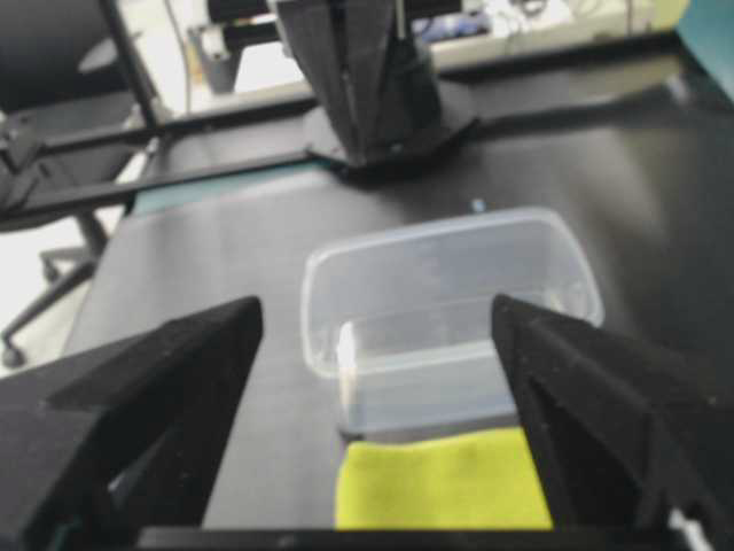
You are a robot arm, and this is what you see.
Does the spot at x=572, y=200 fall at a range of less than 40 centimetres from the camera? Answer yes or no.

No

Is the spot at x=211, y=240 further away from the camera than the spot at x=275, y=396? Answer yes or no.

Yes

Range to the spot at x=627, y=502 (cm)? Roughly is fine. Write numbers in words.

Twelve centimetres

